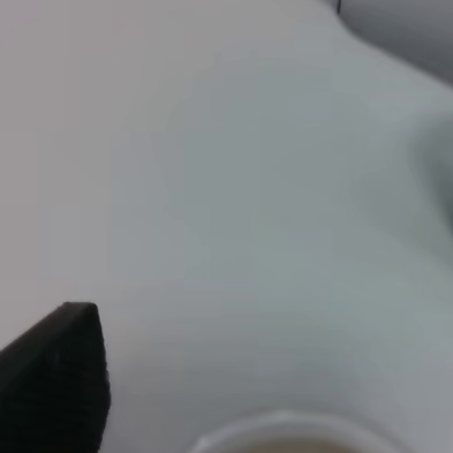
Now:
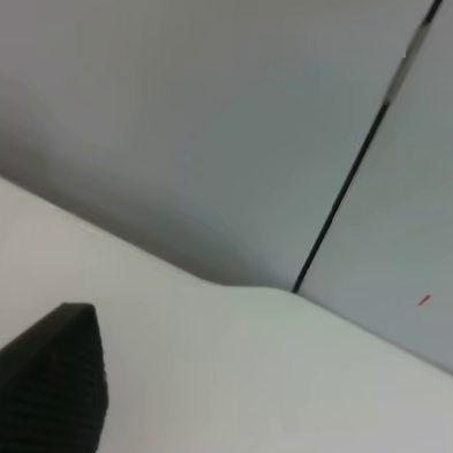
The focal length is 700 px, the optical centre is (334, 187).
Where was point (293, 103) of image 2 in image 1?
out of view
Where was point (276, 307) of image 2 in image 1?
out of view
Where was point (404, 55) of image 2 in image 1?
out of view
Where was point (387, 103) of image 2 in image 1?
out of view
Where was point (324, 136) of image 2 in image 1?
out of view
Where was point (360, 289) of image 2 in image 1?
out of view
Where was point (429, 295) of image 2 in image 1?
out of view
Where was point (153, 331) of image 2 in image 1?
out of view
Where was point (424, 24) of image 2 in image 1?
out of view
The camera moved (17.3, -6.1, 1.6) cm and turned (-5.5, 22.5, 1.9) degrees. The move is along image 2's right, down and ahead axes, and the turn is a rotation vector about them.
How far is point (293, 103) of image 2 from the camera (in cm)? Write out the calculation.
Match in image 1: out of view, so can't triangulate
Estimated depth ≈ 39.9 cm
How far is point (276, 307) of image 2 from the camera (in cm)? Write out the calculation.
Match in image 1: out of view, so can't triangulate
Estimated depth ≈ 44.4 cm
